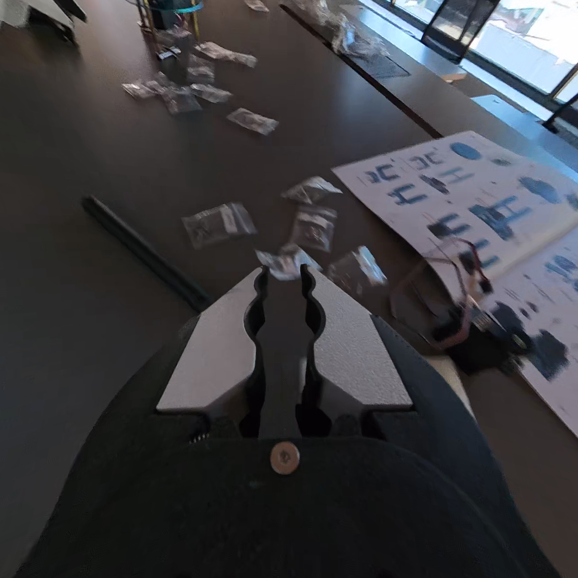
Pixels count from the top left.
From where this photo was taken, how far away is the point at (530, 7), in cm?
Around 225.6 centimetres

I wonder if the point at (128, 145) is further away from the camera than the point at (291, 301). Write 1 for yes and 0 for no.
1

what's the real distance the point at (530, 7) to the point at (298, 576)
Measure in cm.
Around 413.0 centimetres

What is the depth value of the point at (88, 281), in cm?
Around 19.4 centimetres

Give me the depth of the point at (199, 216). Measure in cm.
Around 24.0 centimetres

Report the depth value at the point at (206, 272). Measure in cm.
Around 21.1 centimetres

